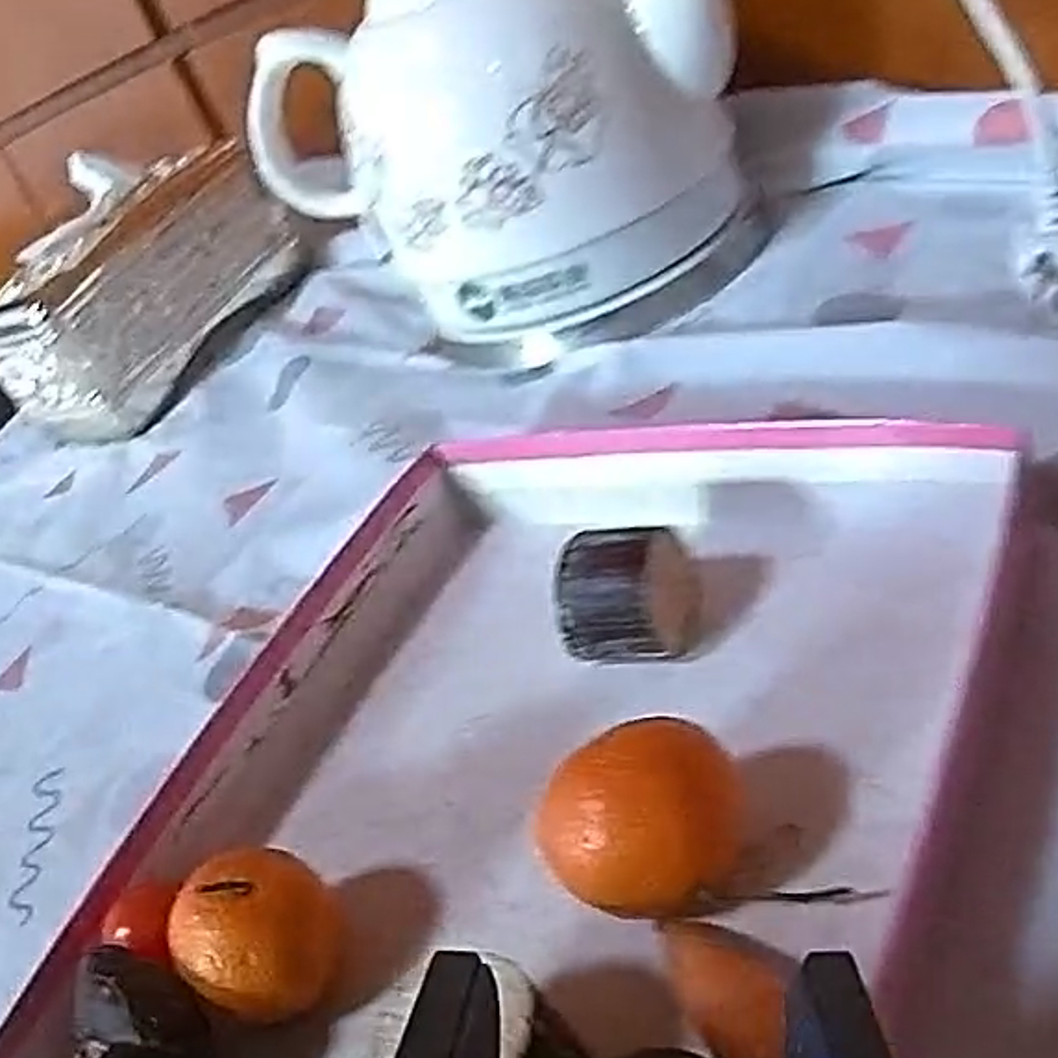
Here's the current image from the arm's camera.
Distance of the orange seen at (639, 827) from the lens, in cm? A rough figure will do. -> 21
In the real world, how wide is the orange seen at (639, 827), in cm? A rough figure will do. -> 4
